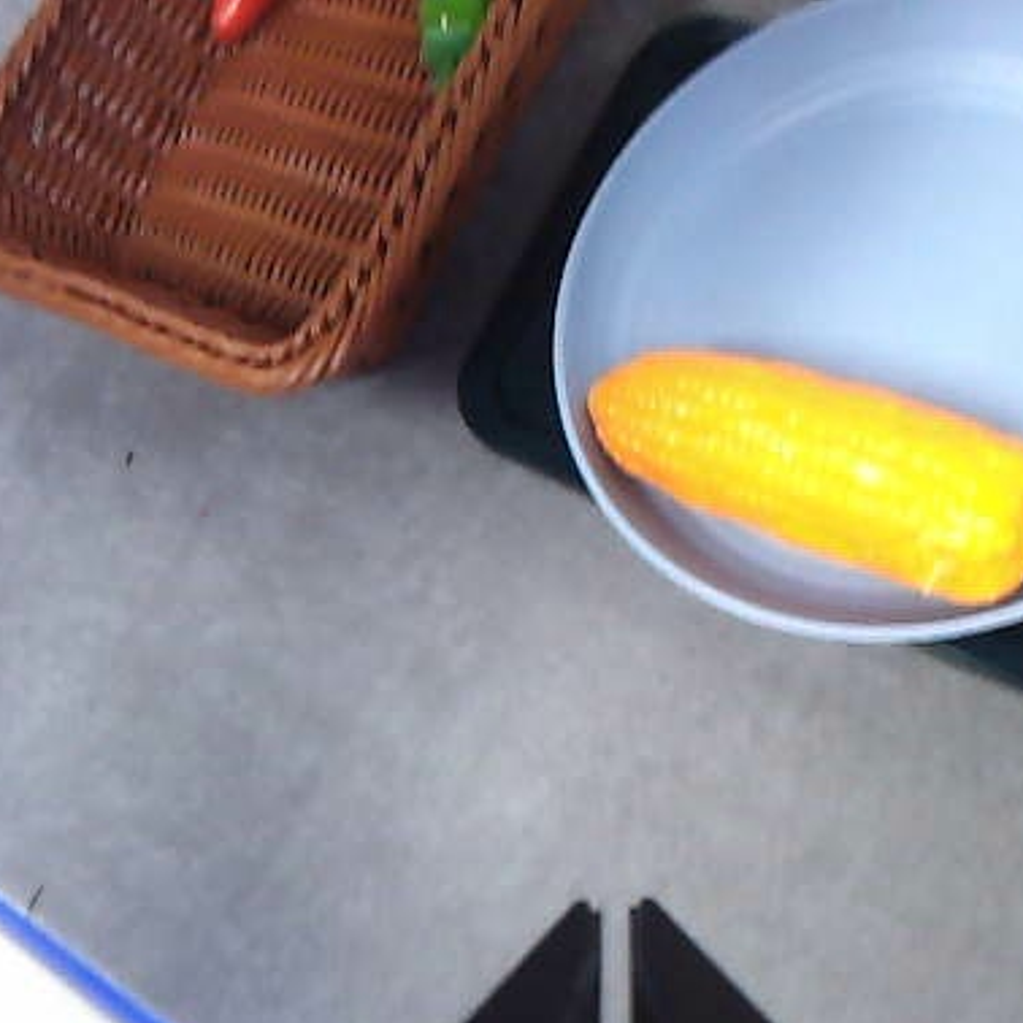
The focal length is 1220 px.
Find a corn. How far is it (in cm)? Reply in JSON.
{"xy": [829, 472], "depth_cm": 31.2}
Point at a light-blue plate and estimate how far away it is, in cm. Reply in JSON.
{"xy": [1021, 188], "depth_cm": 35.9}
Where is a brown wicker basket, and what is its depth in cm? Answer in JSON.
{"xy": [239, 201], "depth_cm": 45.4}
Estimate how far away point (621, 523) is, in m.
0.35
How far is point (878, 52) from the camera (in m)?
0.37
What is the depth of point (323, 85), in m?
0.46
